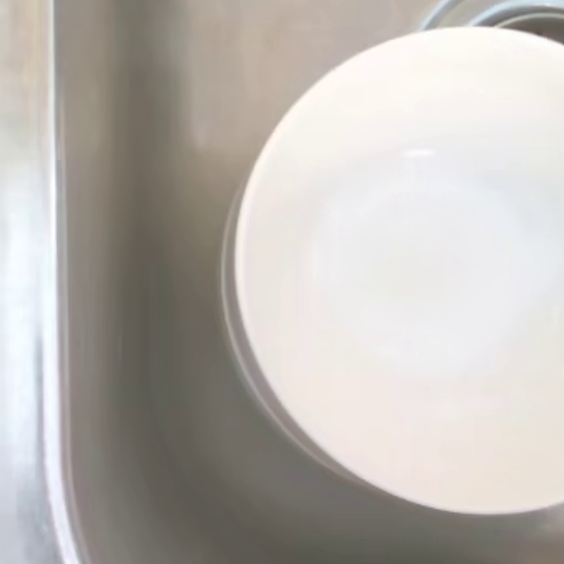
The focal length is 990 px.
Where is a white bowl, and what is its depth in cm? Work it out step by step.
Pixel: (466, 265)
Opposite edges: (468, 27), (468, 513)
Size in pixels = 513 - 27 = 486 px
True size: about 15.3 cm
Distance = focal length * true size / size in pixels = 990 * 15.3 / 486 = 31.2 cm
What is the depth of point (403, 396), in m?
0.33
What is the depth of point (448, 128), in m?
0.33
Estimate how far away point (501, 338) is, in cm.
33.8
